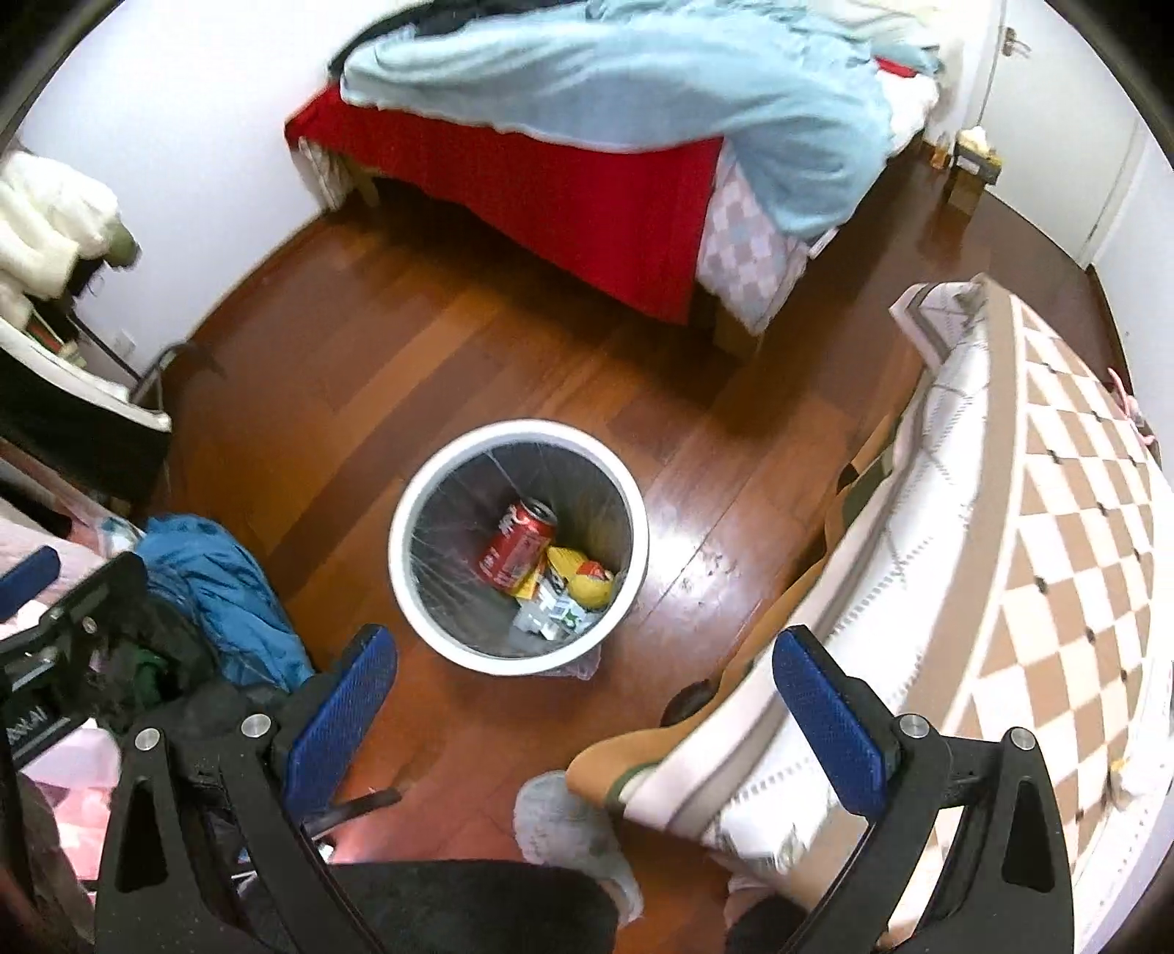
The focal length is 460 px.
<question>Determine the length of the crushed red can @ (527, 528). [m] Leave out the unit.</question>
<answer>0.122</answer>
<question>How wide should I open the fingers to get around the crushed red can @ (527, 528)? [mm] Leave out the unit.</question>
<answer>62</answer>
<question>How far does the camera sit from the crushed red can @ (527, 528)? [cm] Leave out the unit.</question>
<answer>54.8</answer>
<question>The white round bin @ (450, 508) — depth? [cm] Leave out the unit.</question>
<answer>50.5</answer>
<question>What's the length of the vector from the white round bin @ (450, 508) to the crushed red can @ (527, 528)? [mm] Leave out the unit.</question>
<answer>98</answer>
